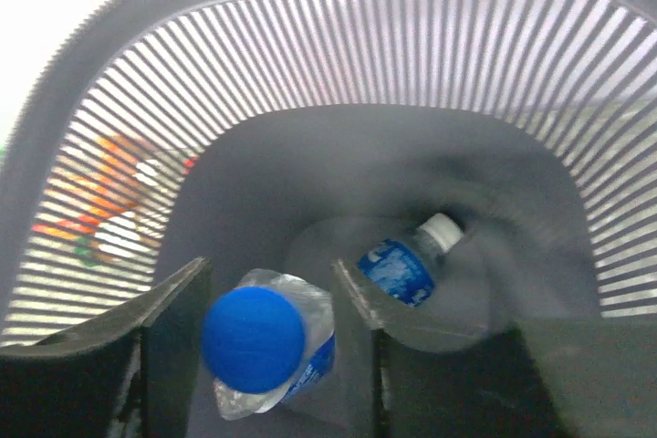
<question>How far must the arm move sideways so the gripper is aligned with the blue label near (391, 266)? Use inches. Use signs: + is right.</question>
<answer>+3.6</answer>
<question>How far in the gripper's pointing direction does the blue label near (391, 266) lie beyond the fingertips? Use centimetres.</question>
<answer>9.5</answer>
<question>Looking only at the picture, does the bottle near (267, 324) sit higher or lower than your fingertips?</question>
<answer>lower</answer>
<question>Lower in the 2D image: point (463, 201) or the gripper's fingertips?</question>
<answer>the gripper's fingertips</answer>
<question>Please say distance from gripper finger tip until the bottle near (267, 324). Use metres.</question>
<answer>0.035</answer>
